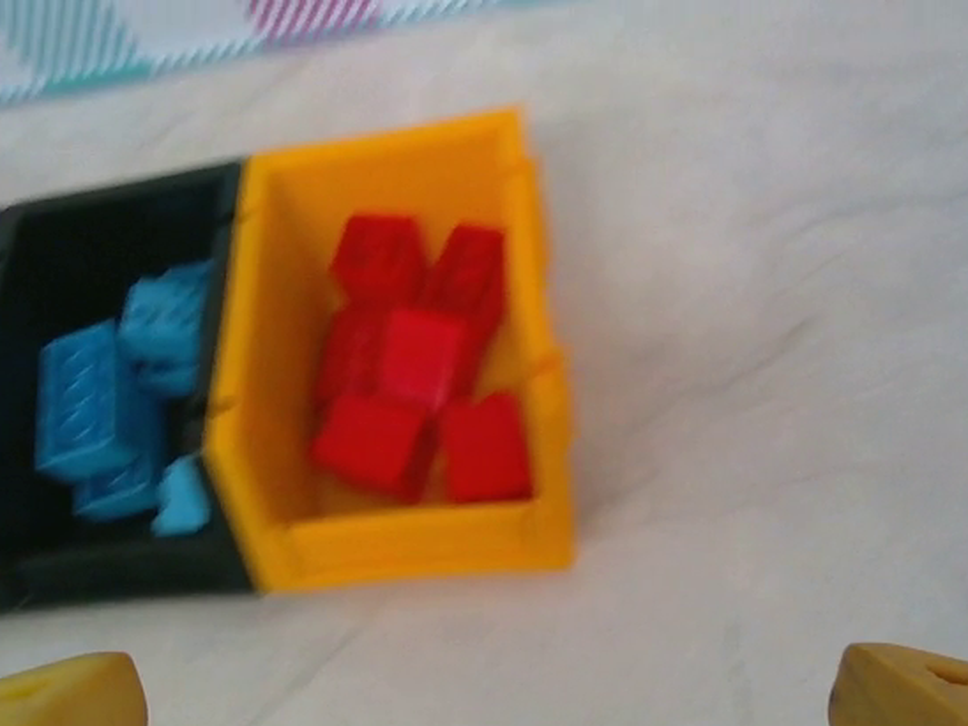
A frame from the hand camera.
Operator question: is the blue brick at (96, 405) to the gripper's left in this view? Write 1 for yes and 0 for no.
1
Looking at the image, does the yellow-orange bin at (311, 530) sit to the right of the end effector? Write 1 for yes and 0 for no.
0
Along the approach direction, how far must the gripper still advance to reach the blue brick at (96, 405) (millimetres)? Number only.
204
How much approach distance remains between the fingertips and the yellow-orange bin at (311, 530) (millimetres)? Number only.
145
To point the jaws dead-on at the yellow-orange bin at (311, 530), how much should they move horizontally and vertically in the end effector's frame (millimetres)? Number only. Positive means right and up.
[-62, -75]
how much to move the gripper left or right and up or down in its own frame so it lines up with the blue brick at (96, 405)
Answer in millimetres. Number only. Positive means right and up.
[-166, -52]
